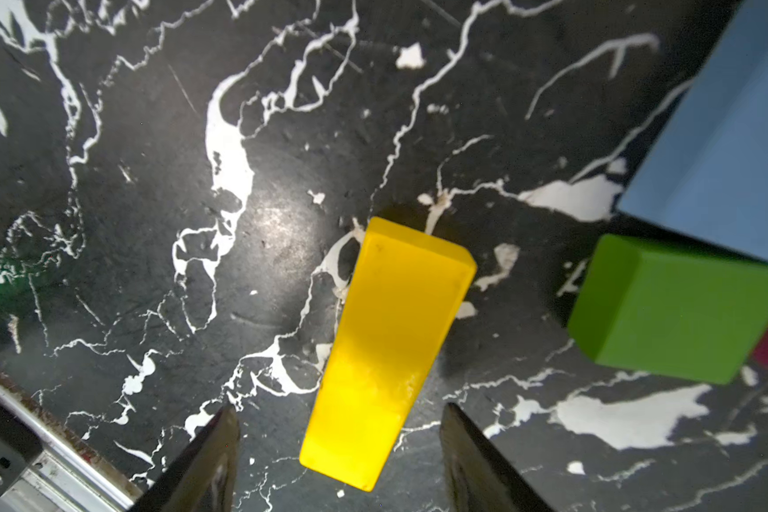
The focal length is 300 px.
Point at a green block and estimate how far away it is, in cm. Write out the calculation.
Location: (674, 311)
Endpoints: (663, 376), (685, 245)
Apparent size = √((685 − 663)² + (376 − 245)²) = 133 px
Real size ≈ 3.1 cm
Depth = focal length × real size ÷ apparent size = 300 × 3.1 ÷ 133 = 7.0 cm
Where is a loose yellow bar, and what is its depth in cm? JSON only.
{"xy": [388, 340], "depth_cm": 8.6}
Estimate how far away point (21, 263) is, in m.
0.12
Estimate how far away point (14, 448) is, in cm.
16.0
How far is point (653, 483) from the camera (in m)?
0.10
